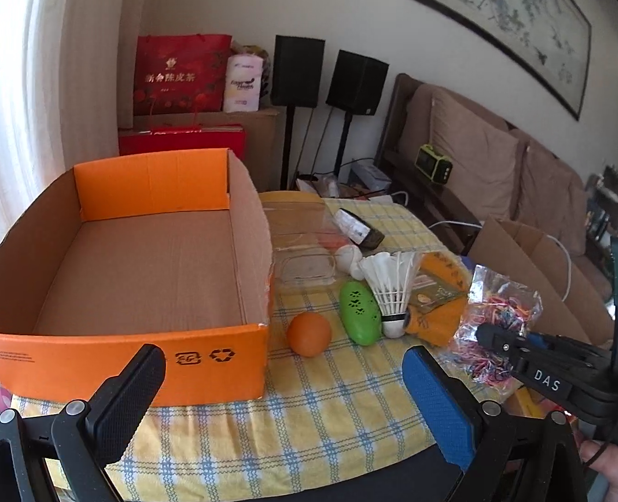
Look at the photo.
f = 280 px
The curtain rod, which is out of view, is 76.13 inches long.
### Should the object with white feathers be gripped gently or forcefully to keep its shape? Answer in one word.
Gently

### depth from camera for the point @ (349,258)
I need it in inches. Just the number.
13.1

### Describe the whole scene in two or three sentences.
A table with a yellow and blue checked cloth holds an open orange box, a green oval object, a round orange object, a shuttlecock and some clear plastic packaging. Behind it are two black speakers on stands, red packages and a sofa with brown cushions. Black gripper jaws reach in from the bottom of the view.

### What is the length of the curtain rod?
76.13 inches

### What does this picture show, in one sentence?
An open orange cardboard box and several small items, including a shuttlecock and a round orange object, sit on a checked tablecloth in front of a gripper.

